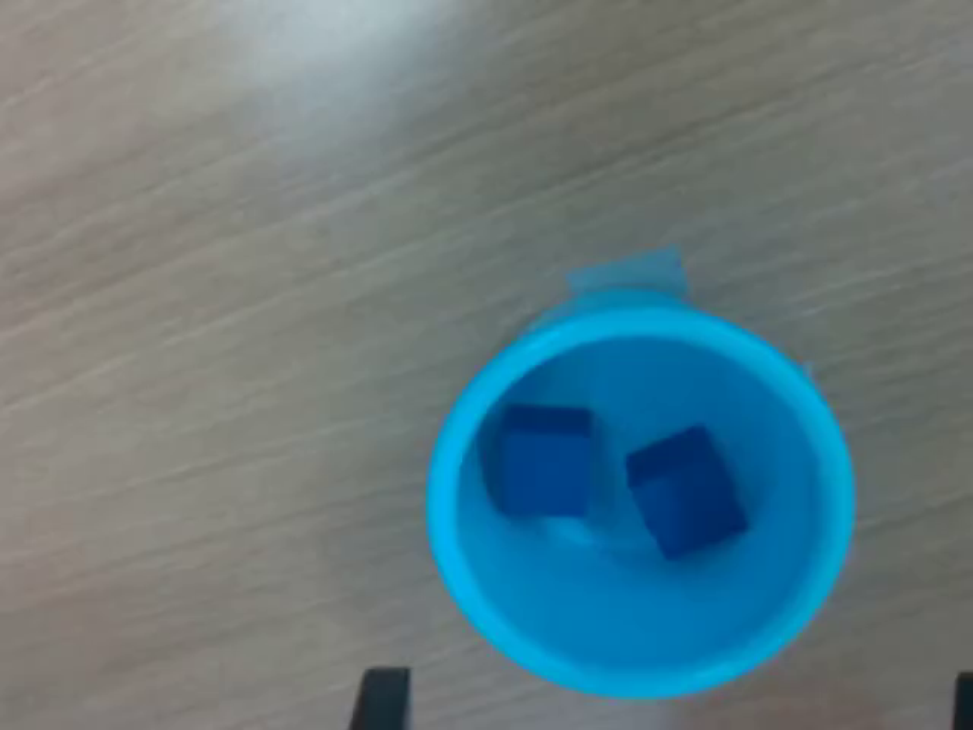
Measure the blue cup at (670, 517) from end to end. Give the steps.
True span ≈ 9.8 cm
Endpoints: (453, 408), (826, 595)
Span in pixels = √((826 - 453)² + (595 - 408)²) = 417 px
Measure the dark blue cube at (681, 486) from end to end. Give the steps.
True span ≈ 3.3 cm
Endpoints: (662, 441), (707, 546)
Span in pixels = √((707 - 662)² + (546 - 441)²) = 114 px
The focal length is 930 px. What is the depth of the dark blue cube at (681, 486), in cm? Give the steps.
Depth = focal length × true span / span in pixels = 930 × 3.3 / 114 = 26.9 cm
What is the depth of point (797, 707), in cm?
31.4
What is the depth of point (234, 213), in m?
0.284
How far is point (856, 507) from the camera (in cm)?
29.5
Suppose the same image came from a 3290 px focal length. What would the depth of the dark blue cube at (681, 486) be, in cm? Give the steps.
Depth = focal length × true span / span in pixels = 3290 × 3.3 / 114 = 95.2 cm
